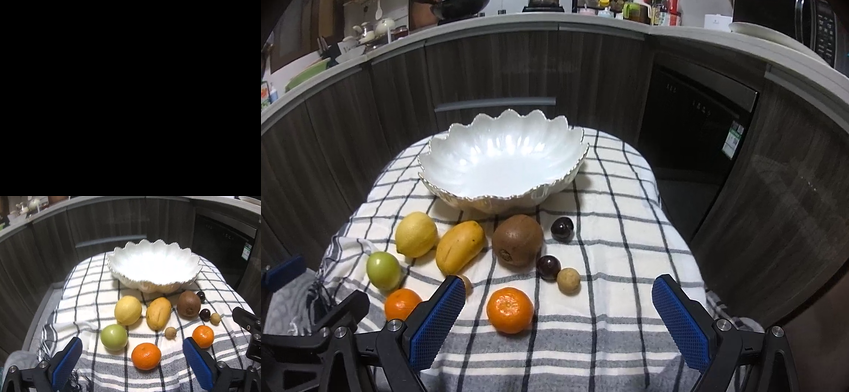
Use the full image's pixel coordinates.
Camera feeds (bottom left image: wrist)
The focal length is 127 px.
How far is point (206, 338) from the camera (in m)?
0.195
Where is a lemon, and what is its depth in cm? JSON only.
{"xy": [128, 309], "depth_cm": 24.2}
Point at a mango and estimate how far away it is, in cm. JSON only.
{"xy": [158, 316], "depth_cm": 24.8}
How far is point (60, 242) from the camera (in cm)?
85.0
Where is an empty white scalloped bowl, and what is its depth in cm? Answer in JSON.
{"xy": [154, 265], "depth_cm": 43.6}
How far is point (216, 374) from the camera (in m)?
0.055
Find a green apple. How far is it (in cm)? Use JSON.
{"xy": [114, 337], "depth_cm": 20.2}
